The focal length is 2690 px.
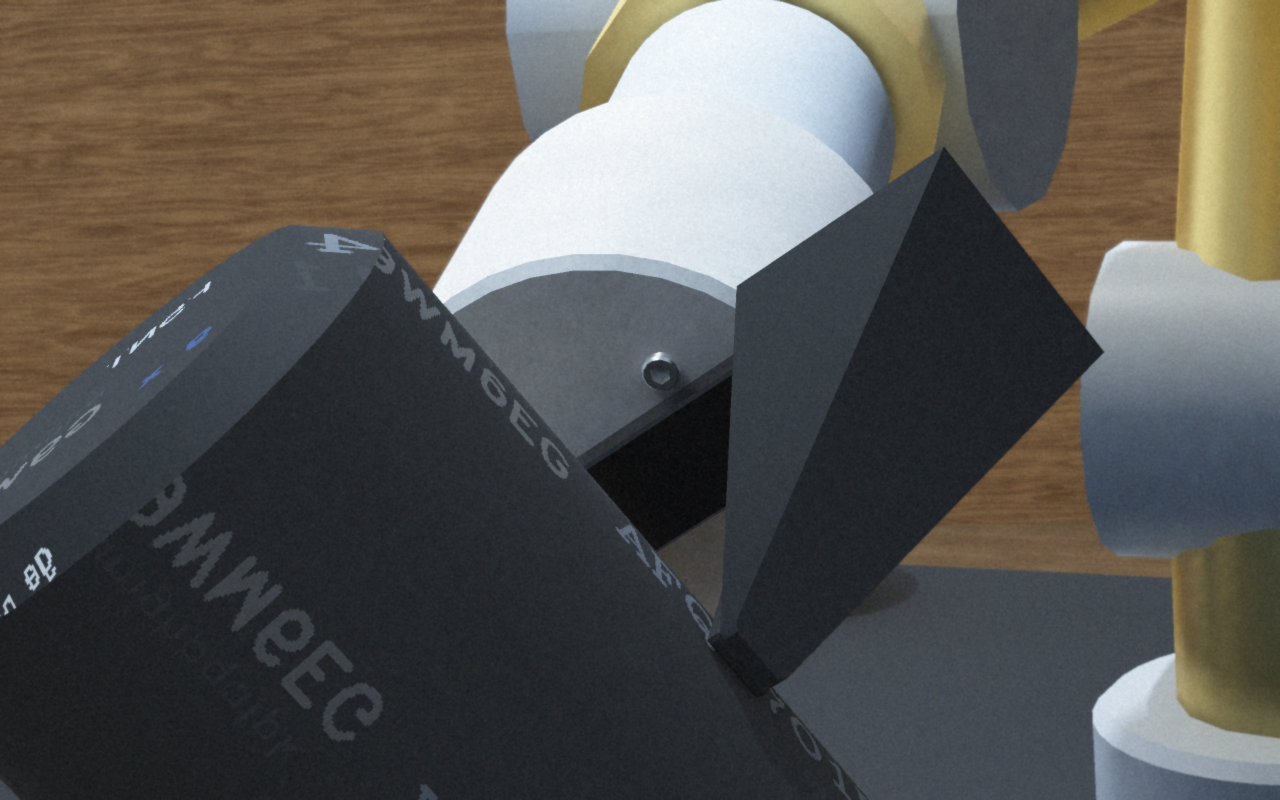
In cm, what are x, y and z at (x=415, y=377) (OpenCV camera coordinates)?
(-2.2, -0.2, 25.9)

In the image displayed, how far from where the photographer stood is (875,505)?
11.57 inches

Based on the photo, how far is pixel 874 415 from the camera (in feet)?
0.977

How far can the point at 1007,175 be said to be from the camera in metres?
0.510

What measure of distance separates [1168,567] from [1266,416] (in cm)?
325.1

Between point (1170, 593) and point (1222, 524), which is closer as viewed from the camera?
point (1222, 524)

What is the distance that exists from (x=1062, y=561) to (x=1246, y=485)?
10.794ft

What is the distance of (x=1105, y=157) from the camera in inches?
156.63

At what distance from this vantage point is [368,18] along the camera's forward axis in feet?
13.707

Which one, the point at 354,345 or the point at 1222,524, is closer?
the point at 354,345

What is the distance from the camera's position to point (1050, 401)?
318 mm

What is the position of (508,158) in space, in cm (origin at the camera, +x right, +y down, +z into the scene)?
(-20.4, -37.5, 418.0)

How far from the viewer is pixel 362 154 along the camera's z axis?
13.880ft

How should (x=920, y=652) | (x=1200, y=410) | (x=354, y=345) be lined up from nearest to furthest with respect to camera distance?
1. (x=354, y=345)
2. (x=1200, y=410)
3. (x=920, y=652)

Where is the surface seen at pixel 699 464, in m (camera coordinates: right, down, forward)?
(0.008, 0.008, 0.343)

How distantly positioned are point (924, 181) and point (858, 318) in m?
0.022

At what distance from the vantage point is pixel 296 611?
0.248 meters

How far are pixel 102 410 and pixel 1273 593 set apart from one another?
0.468m

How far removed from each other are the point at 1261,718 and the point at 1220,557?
4.3cm

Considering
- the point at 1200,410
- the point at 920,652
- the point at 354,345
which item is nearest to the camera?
the point at 354,345

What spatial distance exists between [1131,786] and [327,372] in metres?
0.483

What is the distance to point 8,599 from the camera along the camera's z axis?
0.247m
